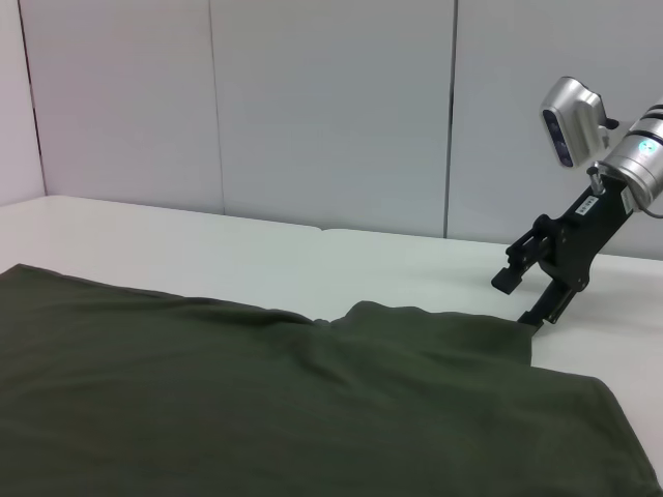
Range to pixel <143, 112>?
1.083m

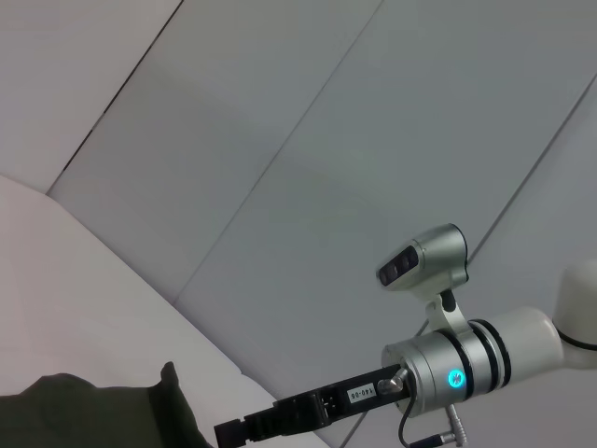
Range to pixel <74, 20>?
1.022m

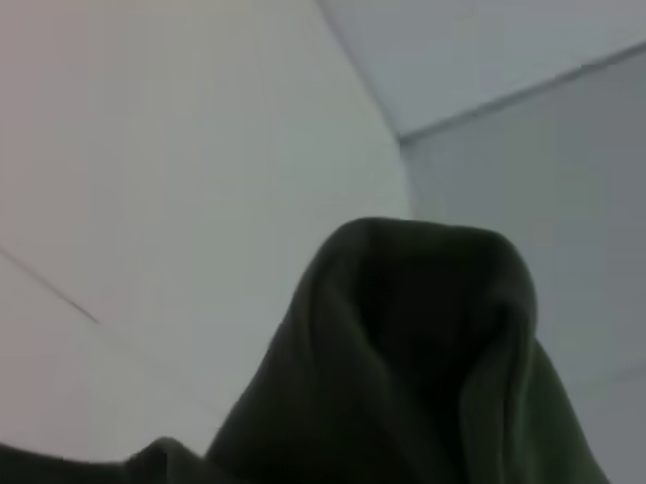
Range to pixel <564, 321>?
0.995m

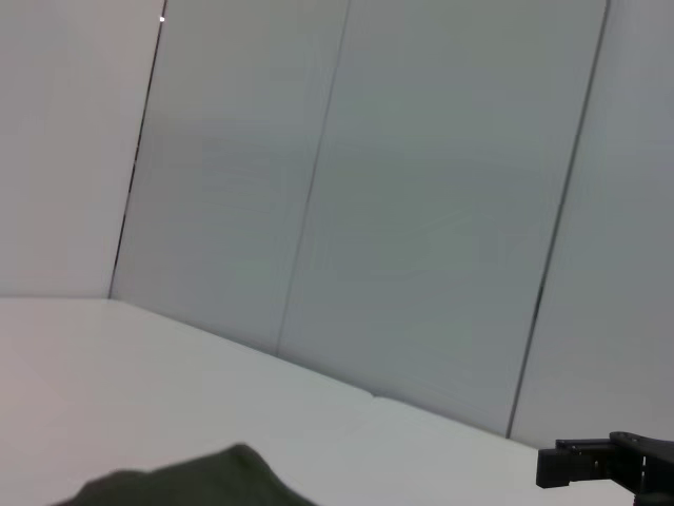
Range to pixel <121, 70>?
1.135m

